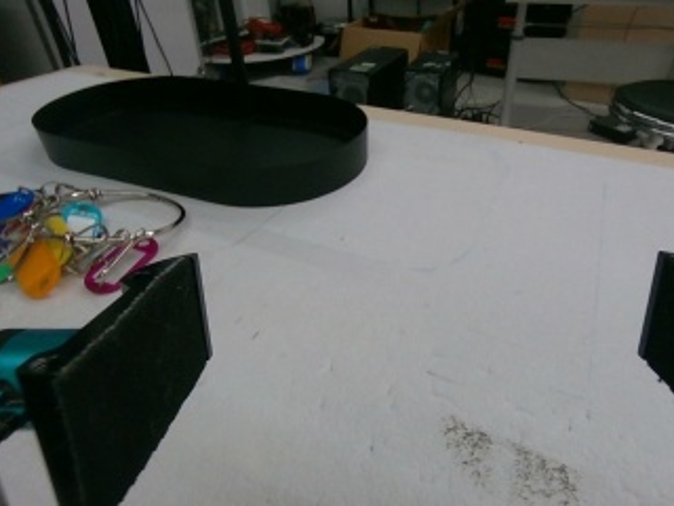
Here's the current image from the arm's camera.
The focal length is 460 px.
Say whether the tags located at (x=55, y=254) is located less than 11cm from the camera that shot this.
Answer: No.
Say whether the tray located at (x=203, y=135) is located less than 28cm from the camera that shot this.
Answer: No.
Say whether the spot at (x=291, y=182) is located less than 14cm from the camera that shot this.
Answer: No.
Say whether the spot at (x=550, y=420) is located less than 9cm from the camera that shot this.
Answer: No.
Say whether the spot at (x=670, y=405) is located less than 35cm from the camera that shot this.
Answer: Yes.
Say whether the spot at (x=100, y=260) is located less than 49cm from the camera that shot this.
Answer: Yes.
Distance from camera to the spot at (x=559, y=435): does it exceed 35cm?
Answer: No.
